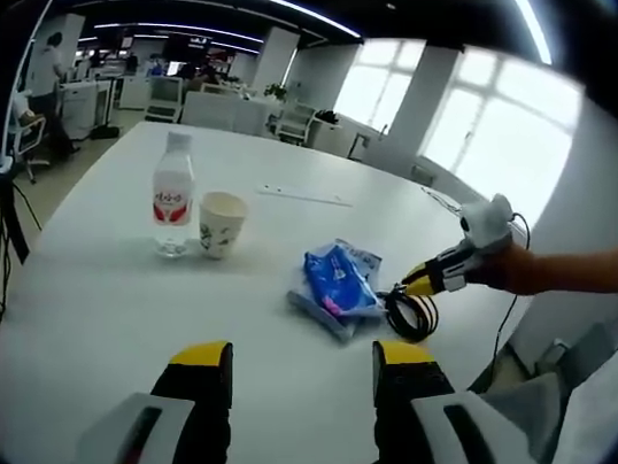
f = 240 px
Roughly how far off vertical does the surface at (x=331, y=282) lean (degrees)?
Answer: approximately 87 deg
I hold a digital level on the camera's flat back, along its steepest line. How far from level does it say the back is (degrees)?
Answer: approximately 61 deg
